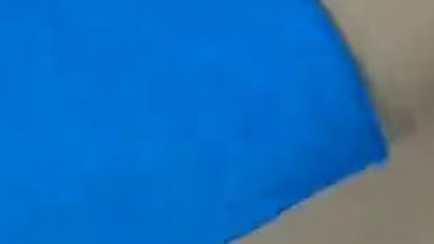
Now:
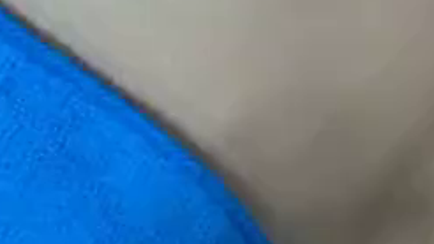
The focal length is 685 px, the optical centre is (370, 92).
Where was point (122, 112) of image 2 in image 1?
out of view
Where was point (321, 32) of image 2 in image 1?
out of view
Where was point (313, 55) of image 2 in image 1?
out of view
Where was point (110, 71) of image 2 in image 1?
out of view
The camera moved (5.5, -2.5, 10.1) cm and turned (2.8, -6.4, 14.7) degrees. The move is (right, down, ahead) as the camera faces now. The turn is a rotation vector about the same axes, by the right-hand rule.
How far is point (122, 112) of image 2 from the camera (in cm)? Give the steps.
In image 1: out of view, so can't triangulate
Depth by eye ≈ 15.9 cm
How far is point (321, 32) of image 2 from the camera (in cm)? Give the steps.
In image 1: out of view, so can't triangulate
Depth by eye ≈ 15.4 cm
